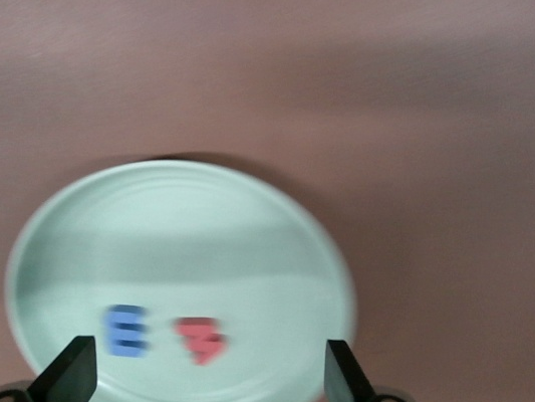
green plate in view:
Yes
